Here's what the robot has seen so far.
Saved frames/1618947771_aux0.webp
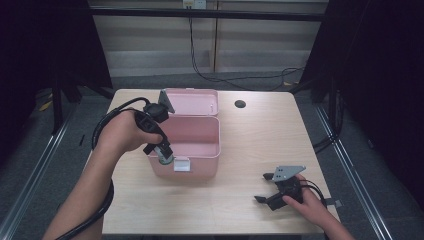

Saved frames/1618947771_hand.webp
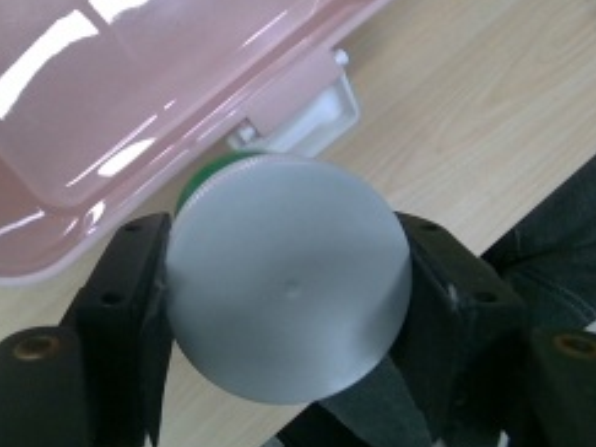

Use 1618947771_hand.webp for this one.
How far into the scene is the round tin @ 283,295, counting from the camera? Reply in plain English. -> The estimated depth of the round tin @ 283,295 from the camera is 0.085 meters.
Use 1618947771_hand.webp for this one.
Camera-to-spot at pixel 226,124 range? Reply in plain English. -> Along the camera's viewing axis, the spot at pixel 226,124 is 0.155 meters out.
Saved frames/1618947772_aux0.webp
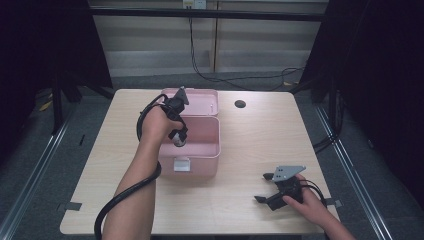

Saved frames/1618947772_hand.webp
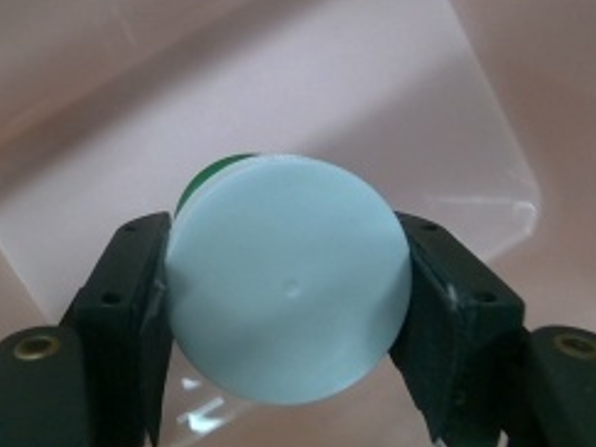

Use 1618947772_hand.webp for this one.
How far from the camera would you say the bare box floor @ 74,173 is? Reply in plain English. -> The distance between the lens and the bare box floor @ 74,173 is 0.195 meters.
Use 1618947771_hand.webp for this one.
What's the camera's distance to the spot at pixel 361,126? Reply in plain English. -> Along the camera's viewing axis, the spot at pixel 361,126 is 0.306 meters out.
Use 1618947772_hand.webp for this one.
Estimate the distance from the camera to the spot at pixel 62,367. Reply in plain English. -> The camera sees the spot at pixel 62,367 at a depth of 0.062 meters.
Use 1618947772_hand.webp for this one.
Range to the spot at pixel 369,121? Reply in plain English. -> Along the camera's viewing axis, the spot at pixel 369,121 is 0.220 meters out.
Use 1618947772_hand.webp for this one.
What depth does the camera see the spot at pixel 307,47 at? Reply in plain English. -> From where the picture was taken, the spot at pixel 307,47 is about 0.210 meters away.
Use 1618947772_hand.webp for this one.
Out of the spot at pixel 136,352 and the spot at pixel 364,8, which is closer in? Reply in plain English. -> Comparing how far the spot at pixel 136,352 and the spot at pixel 364,8 are from the camera, the nearer is the spot at pixel 136,352.
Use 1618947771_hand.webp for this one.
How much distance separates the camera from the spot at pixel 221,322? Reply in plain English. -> In camera coordinates, the spot at pixel 221,322 has a depth of 0.084 meters.
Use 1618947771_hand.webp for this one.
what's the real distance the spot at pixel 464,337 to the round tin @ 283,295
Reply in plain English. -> The distance from the spot at pixel 464,337 to the round tin @ 283,295 is 0.027 meters.
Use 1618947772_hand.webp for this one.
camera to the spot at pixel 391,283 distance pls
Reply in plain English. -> The distance between the lens and the spot at pixel 391,283 is 0.090 meters.
